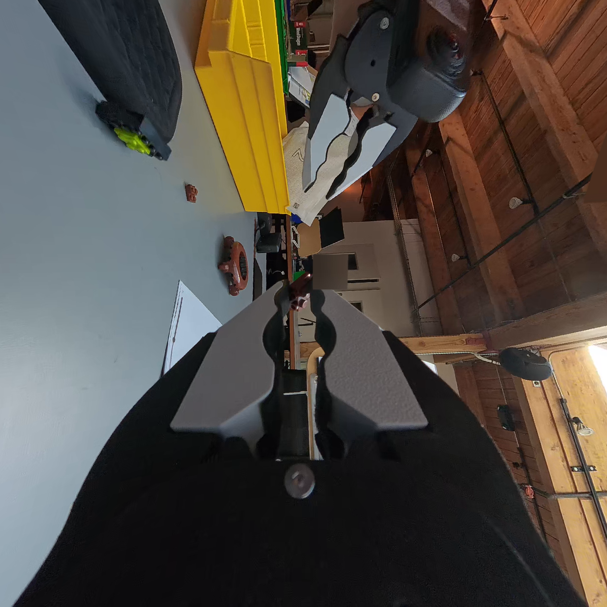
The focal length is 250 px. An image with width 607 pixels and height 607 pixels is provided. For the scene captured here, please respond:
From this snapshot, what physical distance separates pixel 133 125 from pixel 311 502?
22.7 cm

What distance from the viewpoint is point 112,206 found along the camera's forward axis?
0.17 m

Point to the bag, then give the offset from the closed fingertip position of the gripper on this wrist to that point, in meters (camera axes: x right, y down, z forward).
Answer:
[295,157], offset (-0.016, -0.310, 0.412)

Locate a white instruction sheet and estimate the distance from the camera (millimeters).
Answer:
[187,325], 271 millimeters

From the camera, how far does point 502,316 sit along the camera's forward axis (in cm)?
302.1

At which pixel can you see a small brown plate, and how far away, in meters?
(191, 193), 0.287 meters

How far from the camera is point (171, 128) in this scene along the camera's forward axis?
227 mm

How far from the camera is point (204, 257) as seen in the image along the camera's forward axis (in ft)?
1.07

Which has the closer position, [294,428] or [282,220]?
[294,428]

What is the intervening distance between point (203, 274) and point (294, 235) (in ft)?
7.13

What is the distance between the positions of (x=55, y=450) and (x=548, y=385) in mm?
3897

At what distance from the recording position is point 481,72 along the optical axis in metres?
3.55

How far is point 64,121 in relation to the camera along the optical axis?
143 mm

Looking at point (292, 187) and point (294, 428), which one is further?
point (294, 428)

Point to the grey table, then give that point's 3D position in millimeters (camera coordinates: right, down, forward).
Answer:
[82,262], at (-129, -24, 149)

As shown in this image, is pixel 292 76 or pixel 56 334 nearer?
pixel 56 334

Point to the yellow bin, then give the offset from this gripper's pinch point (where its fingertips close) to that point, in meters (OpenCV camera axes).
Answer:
[243,98], offset (-0.082, -0.271, 0.200)

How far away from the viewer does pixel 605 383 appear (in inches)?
108.99

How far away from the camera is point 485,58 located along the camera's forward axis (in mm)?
3456

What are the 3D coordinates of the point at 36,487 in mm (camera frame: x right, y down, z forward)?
(-124, 85, 118)

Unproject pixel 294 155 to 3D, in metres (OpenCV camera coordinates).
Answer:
(-0.021, -0.330, 0.567)

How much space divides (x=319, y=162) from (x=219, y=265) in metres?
0.20
